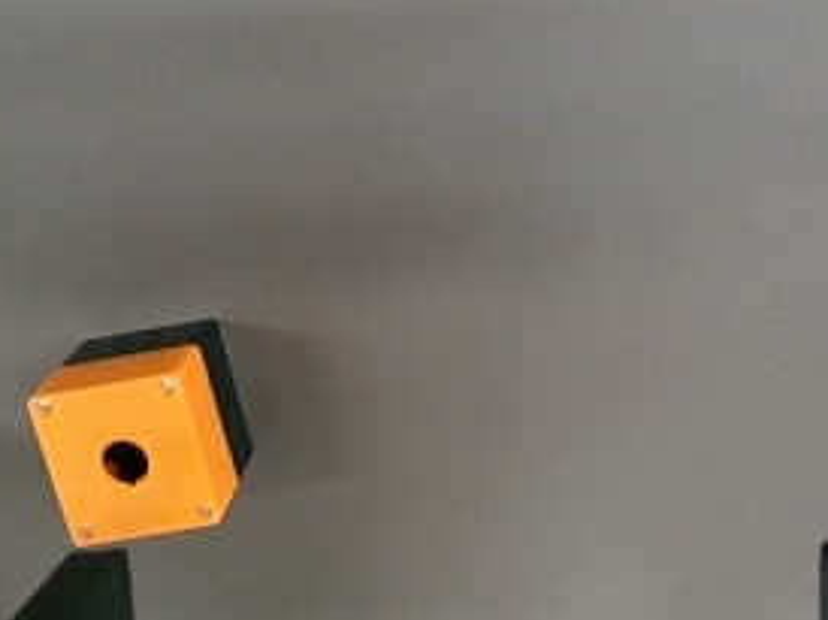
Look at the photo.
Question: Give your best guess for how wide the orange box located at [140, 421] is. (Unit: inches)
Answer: around 3.6 inches

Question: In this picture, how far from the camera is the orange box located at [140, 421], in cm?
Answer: around 52.5 centimetres

